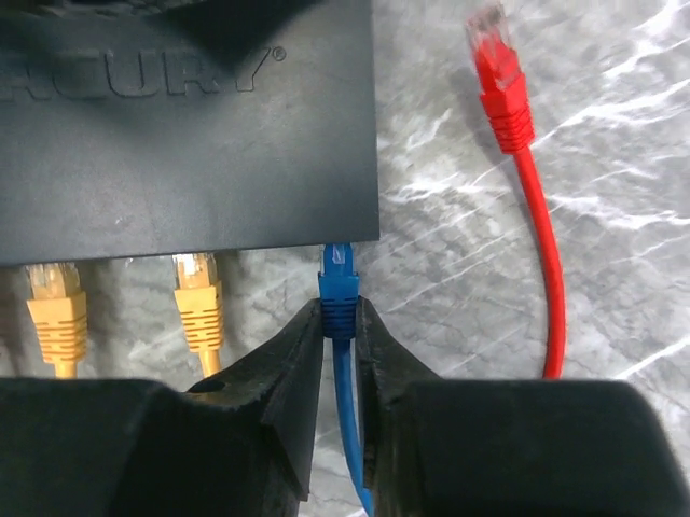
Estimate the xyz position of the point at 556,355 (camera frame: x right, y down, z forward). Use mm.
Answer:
(81, 40, 169)

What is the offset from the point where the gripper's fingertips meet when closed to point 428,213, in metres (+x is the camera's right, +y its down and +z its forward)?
(0.033, -0.034, 0.005)

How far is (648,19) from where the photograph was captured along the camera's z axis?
14.8 centimetres

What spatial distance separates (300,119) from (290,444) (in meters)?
0.084

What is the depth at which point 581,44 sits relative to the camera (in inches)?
5.82

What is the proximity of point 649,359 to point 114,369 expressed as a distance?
214 millimetres

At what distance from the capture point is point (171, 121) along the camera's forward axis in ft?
0.380

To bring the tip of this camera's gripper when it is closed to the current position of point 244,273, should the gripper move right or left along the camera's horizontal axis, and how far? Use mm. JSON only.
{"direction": "left", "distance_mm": 34}

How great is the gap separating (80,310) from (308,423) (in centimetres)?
8.5

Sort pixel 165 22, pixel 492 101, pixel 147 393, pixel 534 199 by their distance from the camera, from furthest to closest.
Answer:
pixel 534 199, pixel 492 101, pixel 165 22, pixel 147 393

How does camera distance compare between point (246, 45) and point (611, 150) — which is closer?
point (246, 45)

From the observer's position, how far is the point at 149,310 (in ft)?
0.496

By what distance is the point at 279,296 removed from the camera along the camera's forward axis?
6.10 inches

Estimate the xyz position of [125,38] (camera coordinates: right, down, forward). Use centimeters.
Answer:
(-6.0, -5.7, 11.0)

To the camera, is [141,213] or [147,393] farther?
[141,213]

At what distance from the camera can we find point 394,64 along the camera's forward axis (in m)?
0.143

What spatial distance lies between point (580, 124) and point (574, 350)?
89 millimetres

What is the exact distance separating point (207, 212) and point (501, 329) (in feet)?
0.386

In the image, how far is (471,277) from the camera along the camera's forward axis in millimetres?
161

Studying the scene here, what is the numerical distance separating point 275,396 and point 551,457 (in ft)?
0.158

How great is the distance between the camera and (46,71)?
0.110 meters

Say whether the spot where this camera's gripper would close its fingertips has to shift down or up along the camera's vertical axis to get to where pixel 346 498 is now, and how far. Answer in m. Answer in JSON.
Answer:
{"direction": "down", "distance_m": 0.082}

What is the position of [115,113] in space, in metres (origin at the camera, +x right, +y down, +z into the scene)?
(-0.064, -0.039, 0.114)

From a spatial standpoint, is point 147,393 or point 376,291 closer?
point 147,393

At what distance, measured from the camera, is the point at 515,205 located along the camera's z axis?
0.157 metres

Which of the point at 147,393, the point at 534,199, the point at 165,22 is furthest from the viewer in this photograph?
the point at 534,199

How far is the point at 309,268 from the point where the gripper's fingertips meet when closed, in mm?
18
